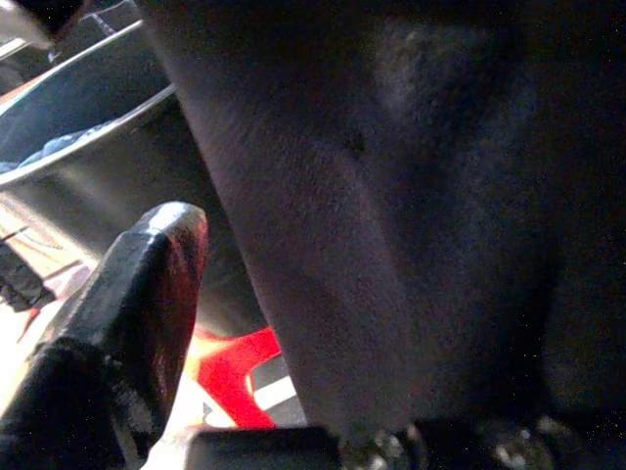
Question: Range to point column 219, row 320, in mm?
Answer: 376mm

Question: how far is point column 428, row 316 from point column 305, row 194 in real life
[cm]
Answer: 3.4cm

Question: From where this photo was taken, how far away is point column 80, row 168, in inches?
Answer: 9.2in

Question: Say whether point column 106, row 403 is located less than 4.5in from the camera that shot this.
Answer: yes

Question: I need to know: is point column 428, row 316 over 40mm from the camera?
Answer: yes

